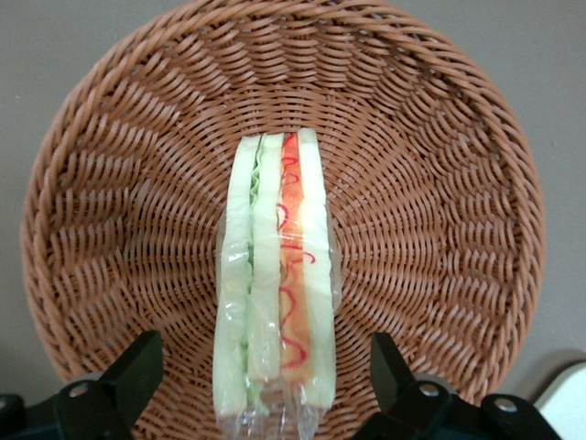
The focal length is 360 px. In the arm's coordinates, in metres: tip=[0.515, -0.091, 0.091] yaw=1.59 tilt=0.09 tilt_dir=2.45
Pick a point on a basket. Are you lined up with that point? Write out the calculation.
Basket: at (434, 192)
Where the gripper would land: (269, 338)
Offset right in the image ≈ 0.112 m
Offset up in the image ≈ 0.065 m
Image right, in the arm's axes = (cos(yaw), sin(yaw)) = (cos(1.59), sin(1.59)) = (-0.019, 1.000)
Image up, in the arm's axes = (-sin(yaw), cos(yaw)) = (-1.000, -0.019)
Move = offset right × image right + offset up × image up = 0.112 × (-0.019, 1.000) + 0.065 × (-1.000, -0.019) = (-0.067, 0.111) m
New position = tip + move = (0.515, -0.091) + (-0.067, 0.111) = (0.448, 0.020) m
Length of the move = √((-0.067)² + 0.111²) = 0.130 m
Lined up (within 0.02 m)? 0.130 ≥ 0.02, so no
